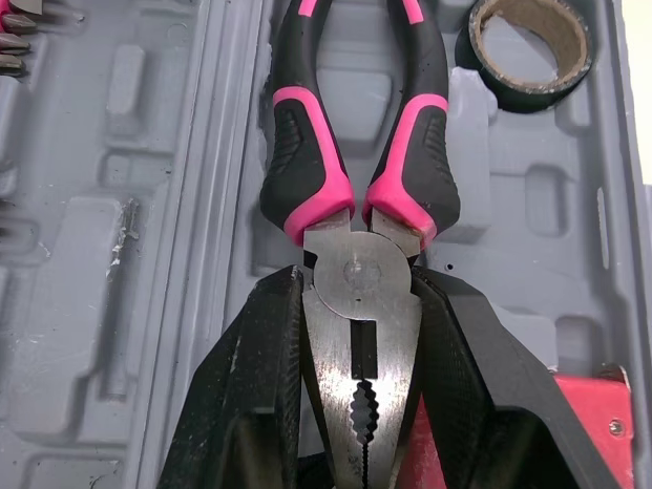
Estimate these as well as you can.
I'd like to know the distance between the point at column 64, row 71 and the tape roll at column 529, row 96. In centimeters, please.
15.5 centimeters
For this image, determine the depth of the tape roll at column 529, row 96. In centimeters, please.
13.2 centimeters
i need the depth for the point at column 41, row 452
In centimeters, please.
11.4 centimeters
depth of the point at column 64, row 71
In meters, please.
0.137 meters
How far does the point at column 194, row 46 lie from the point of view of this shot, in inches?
4.9 inches
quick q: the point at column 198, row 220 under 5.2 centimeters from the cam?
No
